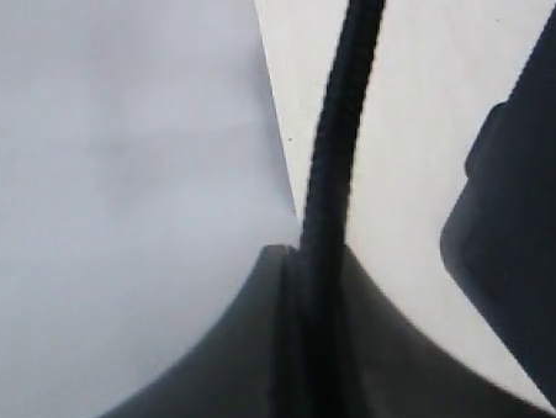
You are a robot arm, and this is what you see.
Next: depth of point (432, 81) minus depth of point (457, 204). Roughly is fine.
~0.09 m.
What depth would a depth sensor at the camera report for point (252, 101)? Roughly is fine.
~0.44 m.
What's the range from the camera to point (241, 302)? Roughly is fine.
~0.09 m.
